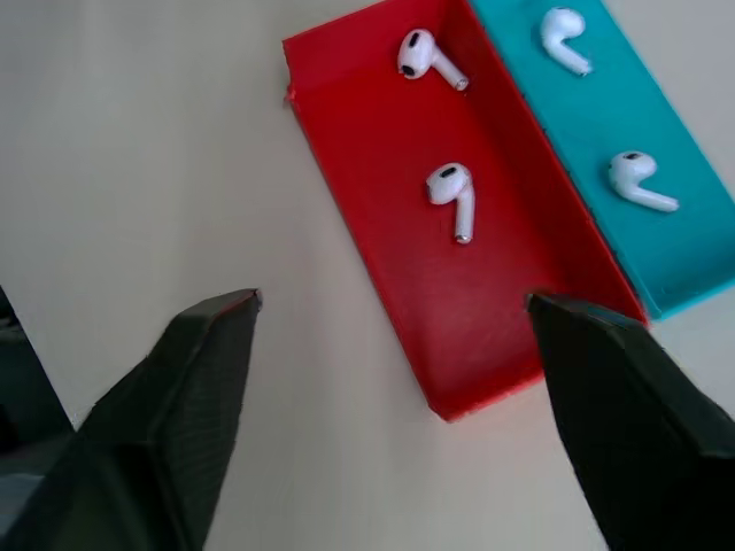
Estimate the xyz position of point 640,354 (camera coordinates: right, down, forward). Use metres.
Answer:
(0.041, 0.012, 0.066)

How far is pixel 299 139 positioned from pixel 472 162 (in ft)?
0.267

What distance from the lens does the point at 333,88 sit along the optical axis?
0.216 meters

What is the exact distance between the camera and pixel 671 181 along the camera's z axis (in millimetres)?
204

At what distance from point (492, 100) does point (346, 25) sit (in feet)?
0.233

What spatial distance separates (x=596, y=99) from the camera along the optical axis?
213mm

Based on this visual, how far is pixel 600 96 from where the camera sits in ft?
0.701

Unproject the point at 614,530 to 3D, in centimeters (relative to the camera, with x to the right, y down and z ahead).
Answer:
(3.9, 4.0, 6.9)

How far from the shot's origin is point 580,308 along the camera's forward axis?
83mm

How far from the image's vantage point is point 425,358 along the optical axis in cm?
18.8

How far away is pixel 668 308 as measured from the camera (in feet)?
0.599

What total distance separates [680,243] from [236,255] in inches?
7.70

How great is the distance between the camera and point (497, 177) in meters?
0.207

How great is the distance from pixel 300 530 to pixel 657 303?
0.170 m

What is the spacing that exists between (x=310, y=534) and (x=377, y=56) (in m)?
0.209

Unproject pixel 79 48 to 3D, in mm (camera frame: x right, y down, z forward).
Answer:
(-140, -112, 223)

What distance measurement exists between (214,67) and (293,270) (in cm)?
11.0

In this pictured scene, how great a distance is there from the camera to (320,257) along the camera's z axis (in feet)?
0.656
